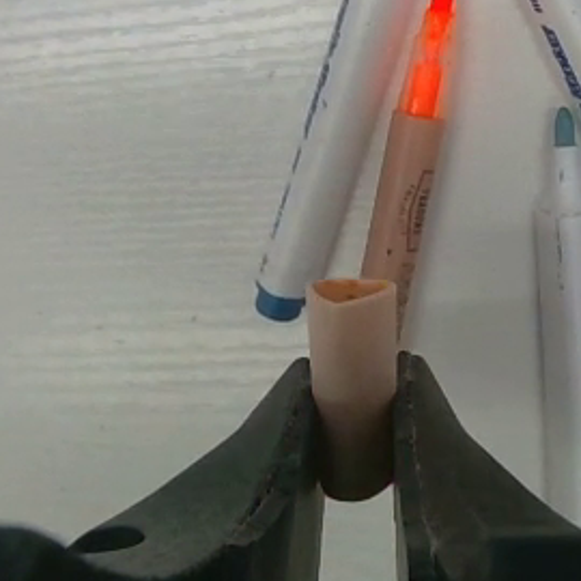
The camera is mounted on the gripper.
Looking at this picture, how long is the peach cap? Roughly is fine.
3 centimetres
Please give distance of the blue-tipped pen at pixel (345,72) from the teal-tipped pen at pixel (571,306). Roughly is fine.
7 centimetres
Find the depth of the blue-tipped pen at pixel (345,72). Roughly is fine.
17 centimetres
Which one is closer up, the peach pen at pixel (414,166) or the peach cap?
The peach cap
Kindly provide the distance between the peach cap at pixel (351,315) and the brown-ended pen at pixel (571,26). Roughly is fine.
8 centimetres
